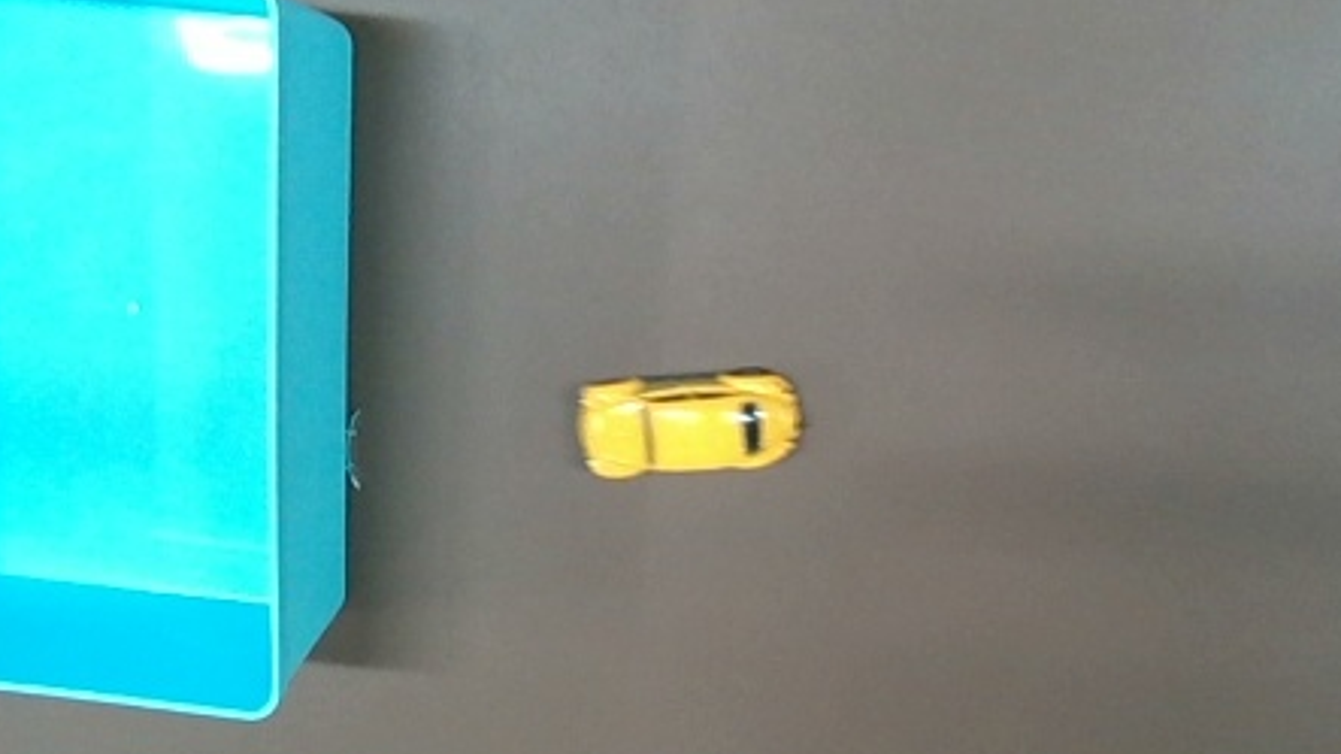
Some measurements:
Q: Set the gripper width for the yellow beetle car: how wide is it?
A: Approximately 4.6 centimetres.
Q: How long do you think the yellow beetle car is?
A: Approximately 10.8 centimetres.
Q: How far does the camera sit from the turquoise bin?
A: Approximately 56.9 centimetres.
Q: Camera-to-yellow beetle car range?
A: Approximately 57.2 centimetres.
